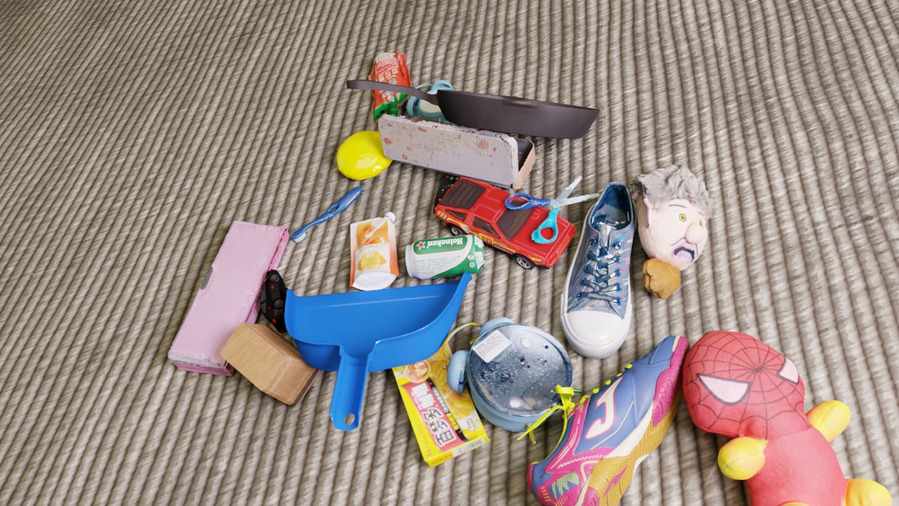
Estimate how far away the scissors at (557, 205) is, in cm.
85.0
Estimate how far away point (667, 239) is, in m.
0.748
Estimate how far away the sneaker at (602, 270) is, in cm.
79.1
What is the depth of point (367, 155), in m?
0.988
